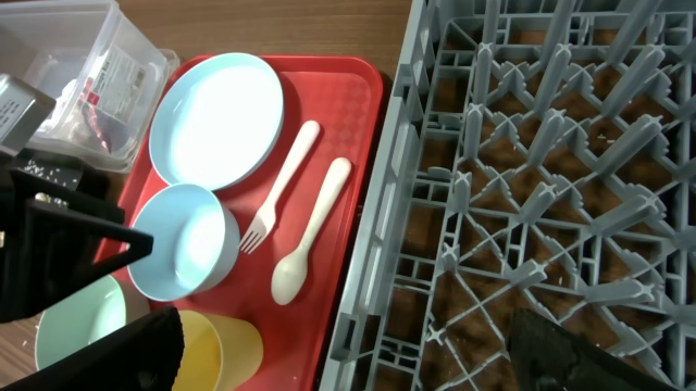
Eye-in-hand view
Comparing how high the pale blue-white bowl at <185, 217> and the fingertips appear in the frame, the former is higher.
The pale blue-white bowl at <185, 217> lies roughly 0.348 meters from the fingertips.
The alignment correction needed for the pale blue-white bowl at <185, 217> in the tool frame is 0.180 meters left and 0.116 meters down.
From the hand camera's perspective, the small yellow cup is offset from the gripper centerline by 0.141 meters down.
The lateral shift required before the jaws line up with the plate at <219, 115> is 0.160 meters left.
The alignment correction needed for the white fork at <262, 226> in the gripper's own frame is 0.087 meters left and 0.112 meters down.
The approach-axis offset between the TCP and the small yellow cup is 0.120 meters.
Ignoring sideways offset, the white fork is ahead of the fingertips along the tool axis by 0.249 meters.
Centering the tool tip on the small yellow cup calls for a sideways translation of 0.091 meters left.
